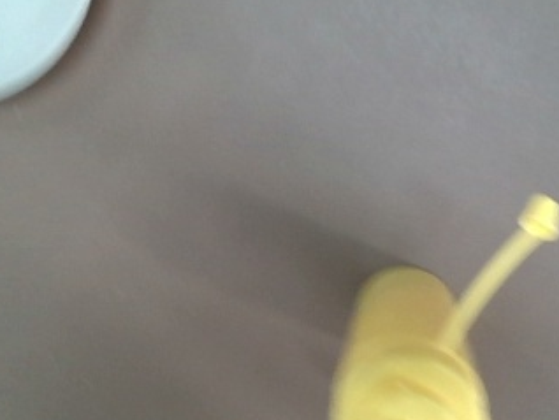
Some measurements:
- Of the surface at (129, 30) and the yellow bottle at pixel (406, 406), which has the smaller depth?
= yellow bottle at pixel (406, 406)
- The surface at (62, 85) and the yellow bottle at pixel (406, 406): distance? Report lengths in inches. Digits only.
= 12.3
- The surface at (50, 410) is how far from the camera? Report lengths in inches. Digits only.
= 19.2
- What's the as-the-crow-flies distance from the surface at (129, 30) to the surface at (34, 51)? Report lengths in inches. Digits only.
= 2.4
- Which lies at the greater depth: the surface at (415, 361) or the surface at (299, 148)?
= surface at (299, 148)
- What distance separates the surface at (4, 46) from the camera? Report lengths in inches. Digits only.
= 17.6
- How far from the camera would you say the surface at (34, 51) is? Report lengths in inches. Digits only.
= 17.3
